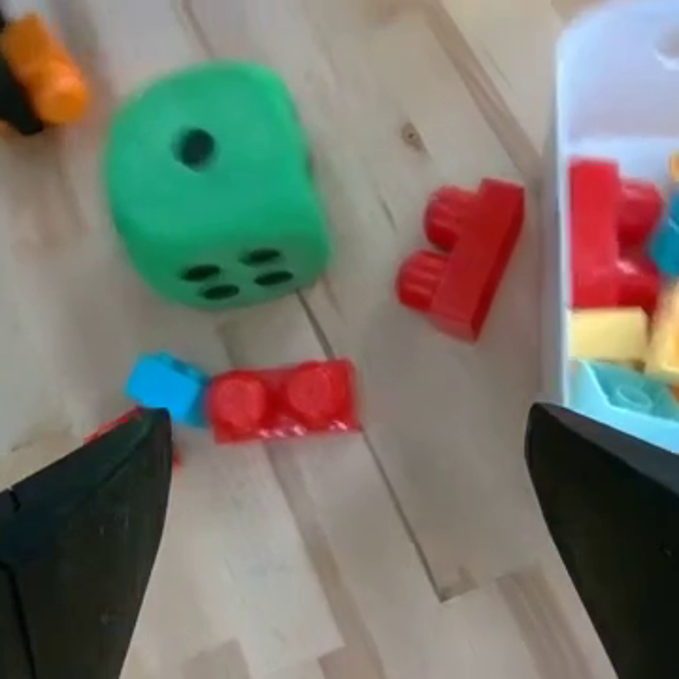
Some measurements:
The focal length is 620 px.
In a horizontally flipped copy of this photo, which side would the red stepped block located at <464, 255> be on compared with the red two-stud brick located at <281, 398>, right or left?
left
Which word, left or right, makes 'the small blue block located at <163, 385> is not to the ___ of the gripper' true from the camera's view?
right
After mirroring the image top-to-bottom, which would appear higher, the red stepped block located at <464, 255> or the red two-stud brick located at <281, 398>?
the red two-stud brick
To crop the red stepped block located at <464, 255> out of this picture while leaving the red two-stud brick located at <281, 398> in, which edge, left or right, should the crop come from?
right
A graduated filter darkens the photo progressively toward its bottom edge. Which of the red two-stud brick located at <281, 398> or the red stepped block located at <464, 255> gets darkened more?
the red two-stud brick
